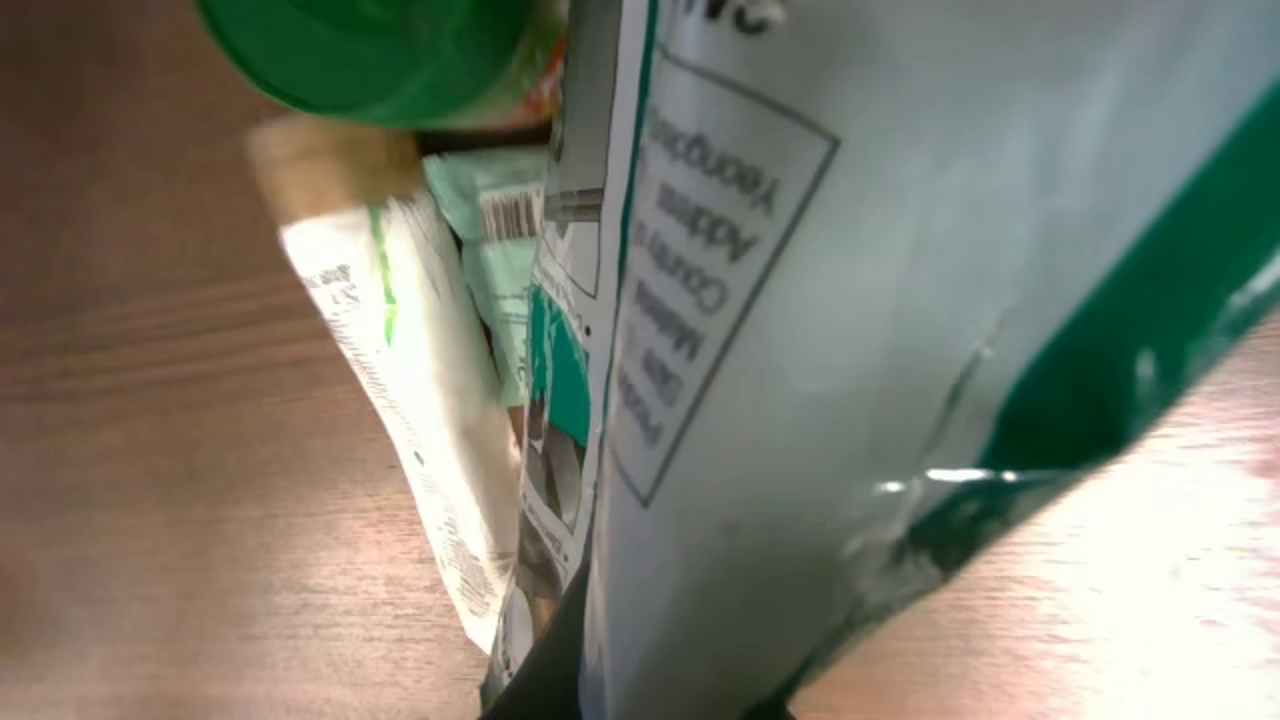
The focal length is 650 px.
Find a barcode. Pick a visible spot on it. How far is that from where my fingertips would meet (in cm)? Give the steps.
Where the fingertips would meet: pixel (632, 596), depth ≈ 9.5 cm
Barcode: pixel (509, 207), depth ≈ 18.1 cm
Forward = object depth - fingertip depth = 18.1 - 9.5 = 8.6 cm
Right of the fingertips ≈ -3.5 cm
Down from the fingertips ≈ -7.7 cm
Distance = sqrt(forward^2 + right^2 + down^2) = sqrt(8.6^2 + (-3.5)^2 + (-7.7)^2) = 12.1 cm
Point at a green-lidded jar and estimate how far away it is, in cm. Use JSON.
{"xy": [397, 63], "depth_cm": 11.9}
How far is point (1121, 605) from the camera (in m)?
0.199
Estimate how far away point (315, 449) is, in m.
0.270
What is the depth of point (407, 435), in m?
0.205
